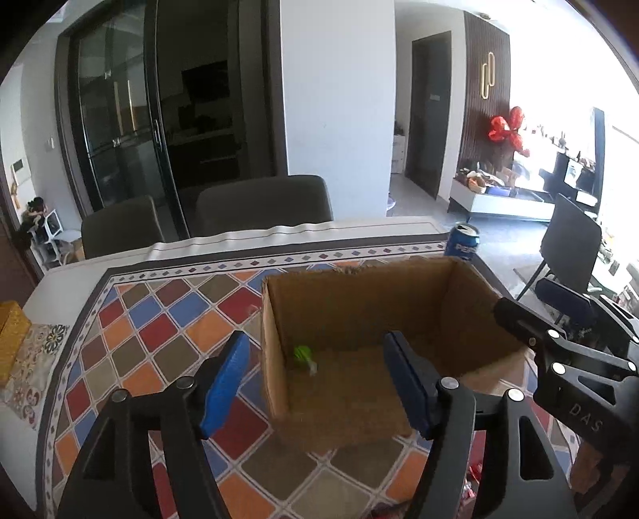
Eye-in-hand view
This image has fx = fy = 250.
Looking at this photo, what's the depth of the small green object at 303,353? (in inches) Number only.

11.9

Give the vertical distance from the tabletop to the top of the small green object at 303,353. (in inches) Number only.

1.3

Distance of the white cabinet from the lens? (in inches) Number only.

116.6

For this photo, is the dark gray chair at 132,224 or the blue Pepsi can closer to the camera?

blue Pepsi can

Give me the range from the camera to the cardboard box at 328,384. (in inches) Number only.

11.3

